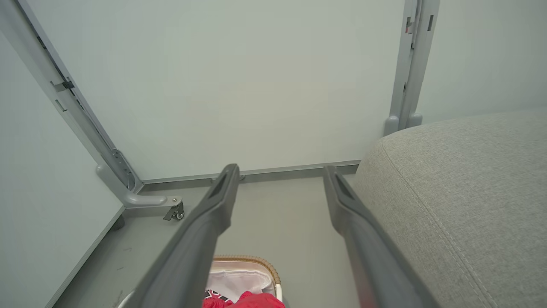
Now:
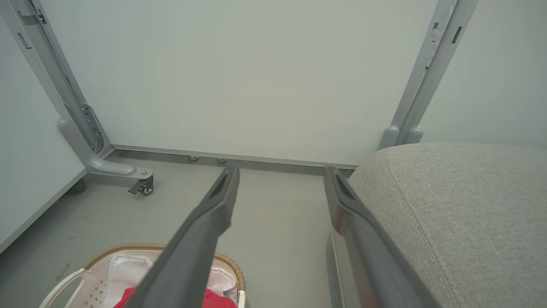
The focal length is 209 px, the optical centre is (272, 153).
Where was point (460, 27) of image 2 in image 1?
[432, 15]
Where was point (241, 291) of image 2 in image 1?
[277, 285]
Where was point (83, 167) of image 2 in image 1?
[122, 204]
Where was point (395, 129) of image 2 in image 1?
[395, 118]
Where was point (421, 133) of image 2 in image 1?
[420, 118]
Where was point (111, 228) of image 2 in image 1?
[154, 254]
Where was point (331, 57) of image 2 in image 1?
[320, 66]
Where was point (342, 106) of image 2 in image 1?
[340, 107]
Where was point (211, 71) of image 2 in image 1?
[218, 100]
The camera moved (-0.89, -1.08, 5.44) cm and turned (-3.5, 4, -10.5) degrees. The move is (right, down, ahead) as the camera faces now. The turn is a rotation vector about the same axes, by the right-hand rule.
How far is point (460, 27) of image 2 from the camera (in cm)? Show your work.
Match in image 1: (432, 15)
Lens distortion: too large to triangulate
Estimated depth ≈ 45.0 cm
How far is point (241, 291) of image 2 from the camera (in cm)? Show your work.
Match in image 1: (277, 285)
Lens distortion: small
Without the rotation = (277, 285) rotated by (3.5, -4, 10.5) degrees = (240, 266)
Disparity in y = 266 − 291 = -25 px
Pixels from centre = 266 − 153 = 113 px
Depth = (focal length × move down − pixels from centre × move ahead) / disparity = (209 × (-1.08) − 113 × 5.44) / (-25) = (-225.72 − 614.72) / (-25) = -840.44 / (-25) = 33.6 cm
